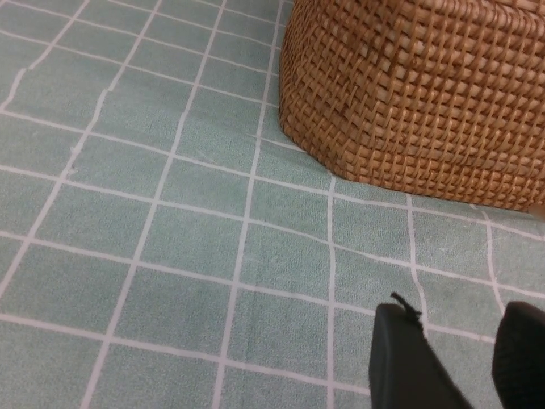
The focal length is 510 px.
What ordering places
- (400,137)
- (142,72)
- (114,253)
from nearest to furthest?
1. (114,253)
2. (400,137)
3. (142,72)

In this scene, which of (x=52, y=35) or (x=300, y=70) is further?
(x=52, y=35)

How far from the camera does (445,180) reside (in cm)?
31.3

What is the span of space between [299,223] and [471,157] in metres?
0.110

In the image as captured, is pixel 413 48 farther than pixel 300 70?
No

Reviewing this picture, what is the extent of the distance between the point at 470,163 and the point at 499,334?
0.205 meters

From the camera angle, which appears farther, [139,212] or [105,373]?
[139,212]

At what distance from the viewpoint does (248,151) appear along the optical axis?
30.9cm

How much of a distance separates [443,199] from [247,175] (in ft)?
0.410

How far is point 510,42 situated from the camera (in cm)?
25.6

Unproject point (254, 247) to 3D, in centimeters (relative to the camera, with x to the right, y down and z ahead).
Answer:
(-0.9, 2.2, 25.8)

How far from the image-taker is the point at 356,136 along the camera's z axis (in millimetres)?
293

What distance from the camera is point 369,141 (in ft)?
0.961

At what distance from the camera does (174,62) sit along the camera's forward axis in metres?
0.355

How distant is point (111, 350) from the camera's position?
20.2 centimetres

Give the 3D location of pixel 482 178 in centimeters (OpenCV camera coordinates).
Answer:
(12.6, -1.6, 31.3)

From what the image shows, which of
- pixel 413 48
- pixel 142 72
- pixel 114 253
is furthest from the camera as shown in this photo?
pixel 142 72

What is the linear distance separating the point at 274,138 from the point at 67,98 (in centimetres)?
12.6

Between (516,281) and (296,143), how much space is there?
15.0 centimetres

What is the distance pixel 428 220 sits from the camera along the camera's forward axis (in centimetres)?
30.7

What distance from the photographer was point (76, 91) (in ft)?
1.006

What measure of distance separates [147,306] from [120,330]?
1.6 centimetres

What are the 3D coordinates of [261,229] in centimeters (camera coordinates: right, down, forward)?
(-0.6, 1.3, 26.8)
